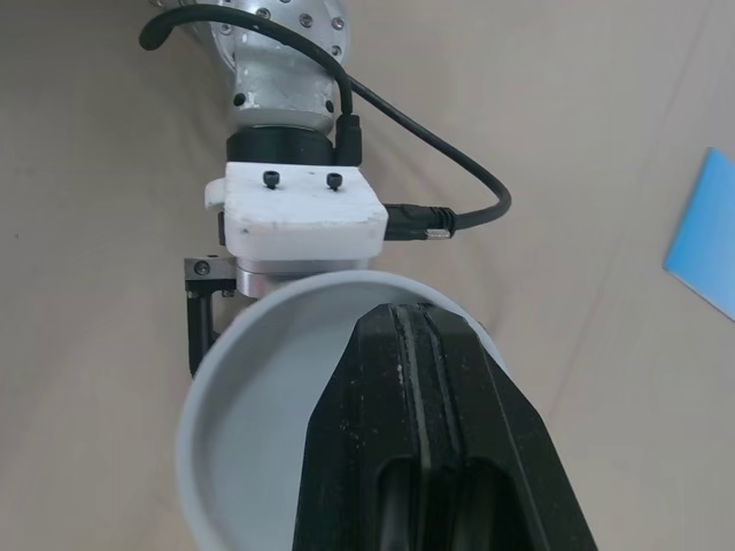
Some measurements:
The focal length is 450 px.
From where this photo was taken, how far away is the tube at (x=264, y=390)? 9.5 cm
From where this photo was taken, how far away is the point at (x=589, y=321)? 28.0 cm
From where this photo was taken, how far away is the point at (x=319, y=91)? 19.2 cm
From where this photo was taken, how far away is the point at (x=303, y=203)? 14.0 cm
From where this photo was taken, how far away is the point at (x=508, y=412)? 6.5 cm
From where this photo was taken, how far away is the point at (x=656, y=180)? 31.3 cm
